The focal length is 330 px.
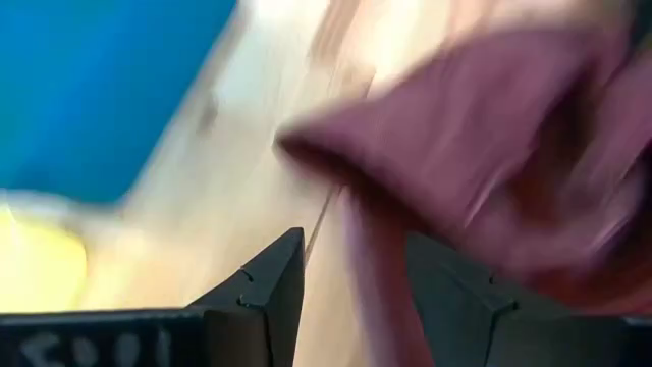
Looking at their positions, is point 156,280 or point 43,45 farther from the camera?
point 43,45

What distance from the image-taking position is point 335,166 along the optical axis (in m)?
0.176

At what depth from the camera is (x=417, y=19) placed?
208 mm

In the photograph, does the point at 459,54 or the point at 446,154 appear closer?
the point at 446,154

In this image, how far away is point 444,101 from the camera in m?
0.170

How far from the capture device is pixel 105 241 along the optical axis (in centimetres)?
17.4

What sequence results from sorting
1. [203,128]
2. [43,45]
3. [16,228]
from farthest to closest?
1. [43,45]
2. [203,128]
3. [16,228]

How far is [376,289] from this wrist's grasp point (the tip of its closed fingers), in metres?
0.057

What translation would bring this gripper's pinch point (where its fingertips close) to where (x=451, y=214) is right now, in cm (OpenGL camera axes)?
(4.4, 0.7, -3.5)

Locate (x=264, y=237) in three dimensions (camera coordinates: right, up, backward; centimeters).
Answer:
(-3.3, -2.6, -16.9)

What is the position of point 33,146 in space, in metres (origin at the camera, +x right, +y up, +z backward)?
(-0.179, 0.025, -0.198)

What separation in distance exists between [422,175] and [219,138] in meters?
0.115

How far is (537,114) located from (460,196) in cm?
5.9

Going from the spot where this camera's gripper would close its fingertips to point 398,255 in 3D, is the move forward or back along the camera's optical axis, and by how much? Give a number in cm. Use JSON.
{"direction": "forward", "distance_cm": 4.4}

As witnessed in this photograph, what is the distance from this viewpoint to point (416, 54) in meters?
0.200

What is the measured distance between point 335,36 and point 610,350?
0.679 feet

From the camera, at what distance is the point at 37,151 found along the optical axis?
19.7 cm

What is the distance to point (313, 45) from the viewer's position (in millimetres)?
207

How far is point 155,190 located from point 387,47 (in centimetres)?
16.0

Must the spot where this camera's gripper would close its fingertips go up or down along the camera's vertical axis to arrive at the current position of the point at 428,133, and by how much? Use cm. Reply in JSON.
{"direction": "up", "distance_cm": 4.6}

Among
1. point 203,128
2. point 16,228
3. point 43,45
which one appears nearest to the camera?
point 16,228

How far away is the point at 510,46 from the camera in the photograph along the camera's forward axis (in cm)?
17.7

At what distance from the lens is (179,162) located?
18.6cm

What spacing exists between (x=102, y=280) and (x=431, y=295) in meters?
0.166

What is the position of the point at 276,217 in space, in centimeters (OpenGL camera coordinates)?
(-2.7, -1.6, -17.2)

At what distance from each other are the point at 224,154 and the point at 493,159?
0.458 ft
